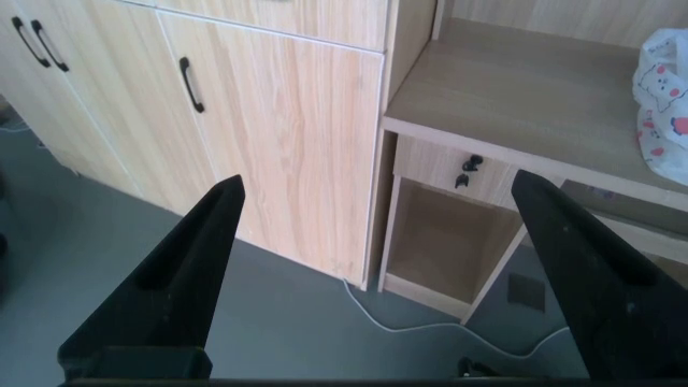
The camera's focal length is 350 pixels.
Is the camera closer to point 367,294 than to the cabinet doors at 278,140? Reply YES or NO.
NO
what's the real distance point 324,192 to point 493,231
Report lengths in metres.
around 0.49 m
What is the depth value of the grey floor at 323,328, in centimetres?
around 107 cm
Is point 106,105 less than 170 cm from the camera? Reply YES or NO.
YES
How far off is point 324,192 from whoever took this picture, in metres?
around 0.83 m
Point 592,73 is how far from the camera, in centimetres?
around 71 cm
